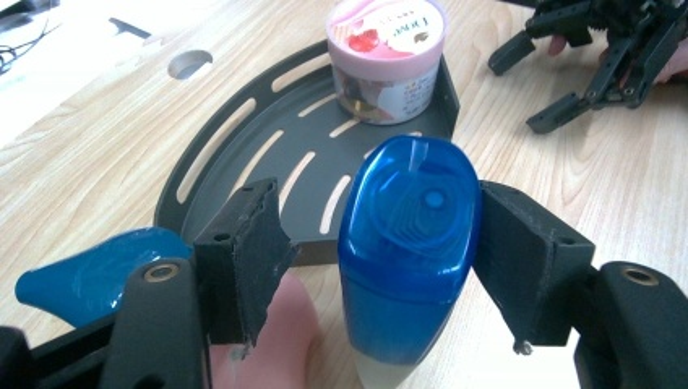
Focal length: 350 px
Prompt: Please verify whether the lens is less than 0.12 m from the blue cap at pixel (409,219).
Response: yes

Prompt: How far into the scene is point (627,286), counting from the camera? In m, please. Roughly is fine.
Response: 0.06

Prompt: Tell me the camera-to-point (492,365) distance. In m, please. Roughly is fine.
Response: 0.21

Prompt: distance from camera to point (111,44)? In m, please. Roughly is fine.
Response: 0.42

